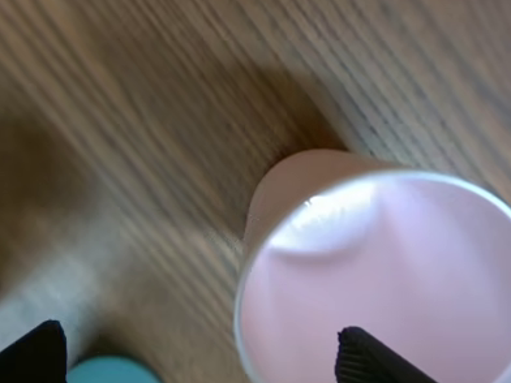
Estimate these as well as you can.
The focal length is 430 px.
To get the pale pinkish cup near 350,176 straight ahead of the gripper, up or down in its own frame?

up

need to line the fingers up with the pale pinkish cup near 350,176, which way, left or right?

right

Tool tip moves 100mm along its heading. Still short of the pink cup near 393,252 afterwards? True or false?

false

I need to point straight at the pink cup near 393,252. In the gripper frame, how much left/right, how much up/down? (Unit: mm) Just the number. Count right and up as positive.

[76, -23]

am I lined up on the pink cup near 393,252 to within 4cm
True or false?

false

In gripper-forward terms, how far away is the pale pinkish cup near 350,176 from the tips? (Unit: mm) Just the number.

18

